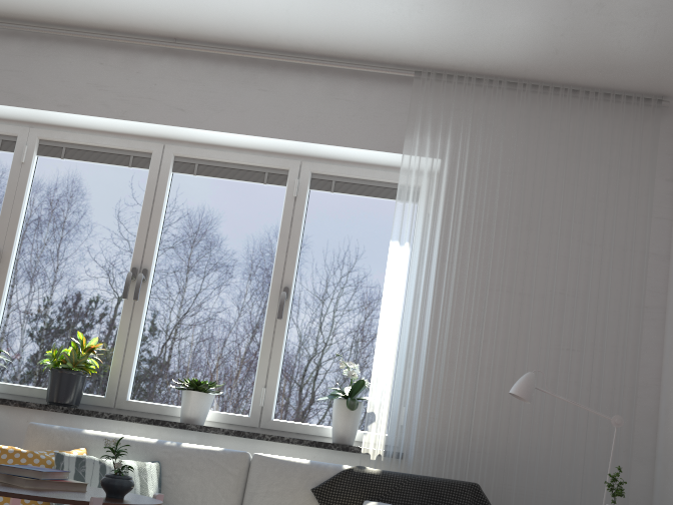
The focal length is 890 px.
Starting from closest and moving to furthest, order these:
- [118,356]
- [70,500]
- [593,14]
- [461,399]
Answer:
[70,500] < [593,14] < [461,399] < [118,356]

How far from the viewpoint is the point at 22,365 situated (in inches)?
187

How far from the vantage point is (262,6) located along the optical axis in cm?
430

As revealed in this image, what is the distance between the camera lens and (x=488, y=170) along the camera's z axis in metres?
4.49

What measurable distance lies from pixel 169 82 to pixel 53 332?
4.79ft

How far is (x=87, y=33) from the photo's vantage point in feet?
15.8

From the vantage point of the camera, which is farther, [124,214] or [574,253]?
[124,214]

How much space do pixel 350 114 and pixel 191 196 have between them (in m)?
0.98

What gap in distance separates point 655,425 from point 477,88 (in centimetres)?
191

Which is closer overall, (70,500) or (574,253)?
(70,500)

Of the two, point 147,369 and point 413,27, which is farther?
point 147,369

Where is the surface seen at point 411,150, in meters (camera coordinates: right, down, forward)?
(0.38, -0.52, 4.55)

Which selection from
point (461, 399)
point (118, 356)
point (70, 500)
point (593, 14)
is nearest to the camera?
point (70, 500)

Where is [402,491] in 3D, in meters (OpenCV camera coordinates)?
(0.29, 1.05, 3.87)

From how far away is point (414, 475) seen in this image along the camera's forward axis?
12.9 feet

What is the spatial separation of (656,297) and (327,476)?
6.11 feet

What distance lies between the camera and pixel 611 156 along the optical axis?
14.7ft

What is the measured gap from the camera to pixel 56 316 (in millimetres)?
4802

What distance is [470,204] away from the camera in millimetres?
4439

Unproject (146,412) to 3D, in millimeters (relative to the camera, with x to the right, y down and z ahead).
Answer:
(-978, 826, 4611)

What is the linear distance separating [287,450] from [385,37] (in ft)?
6.81

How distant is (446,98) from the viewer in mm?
4597

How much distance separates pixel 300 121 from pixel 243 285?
916 mm
